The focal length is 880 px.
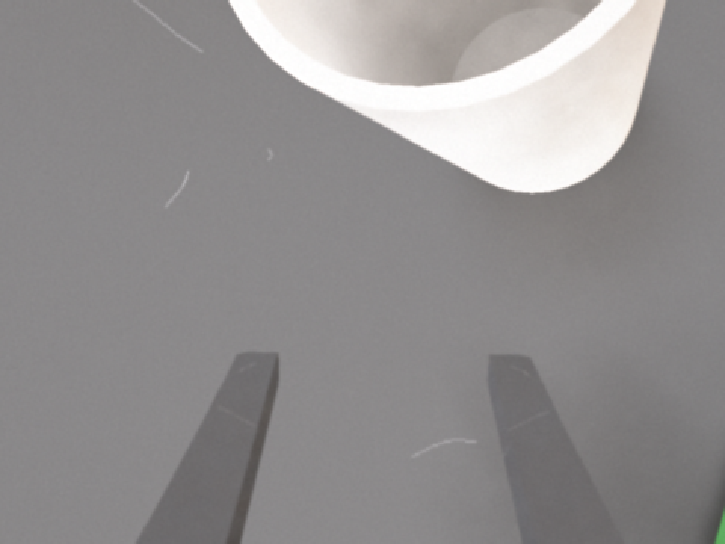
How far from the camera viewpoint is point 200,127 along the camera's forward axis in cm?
23.3

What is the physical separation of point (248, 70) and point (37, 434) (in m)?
0.11

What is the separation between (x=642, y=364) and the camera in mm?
189

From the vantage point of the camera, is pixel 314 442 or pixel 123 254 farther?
pixel 123 254

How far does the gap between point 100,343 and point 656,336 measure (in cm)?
14.1

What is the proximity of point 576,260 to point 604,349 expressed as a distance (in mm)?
21

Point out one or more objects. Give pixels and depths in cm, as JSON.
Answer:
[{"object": "cup", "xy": [447, 41], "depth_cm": 19.9}]

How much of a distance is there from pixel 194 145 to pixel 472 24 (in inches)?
3.13

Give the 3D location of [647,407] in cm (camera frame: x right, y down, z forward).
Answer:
(6.1, 2.9, 18.8)

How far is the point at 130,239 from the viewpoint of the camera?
235 mm

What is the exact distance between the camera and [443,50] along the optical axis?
0.20 metres

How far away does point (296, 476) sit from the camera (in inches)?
8.35

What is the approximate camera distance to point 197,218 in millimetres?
230

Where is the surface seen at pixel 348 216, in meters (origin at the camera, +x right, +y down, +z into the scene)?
(-0.004, -0.014, 0.216)

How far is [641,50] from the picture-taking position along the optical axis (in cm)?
13.1

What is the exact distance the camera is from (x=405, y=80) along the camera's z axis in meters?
0.18
